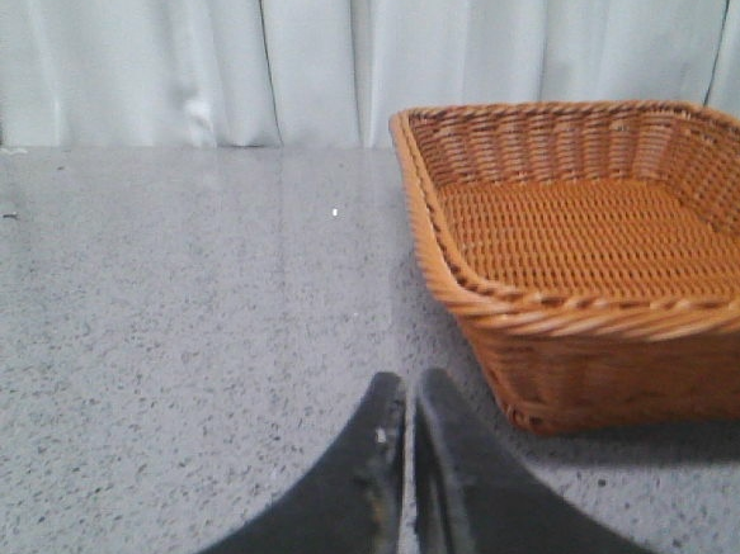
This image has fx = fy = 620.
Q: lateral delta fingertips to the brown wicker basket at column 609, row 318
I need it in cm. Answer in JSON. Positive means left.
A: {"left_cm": -6.3}
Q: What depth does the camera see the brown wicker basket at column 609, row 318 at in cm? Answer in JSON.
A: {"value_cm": 18.9}
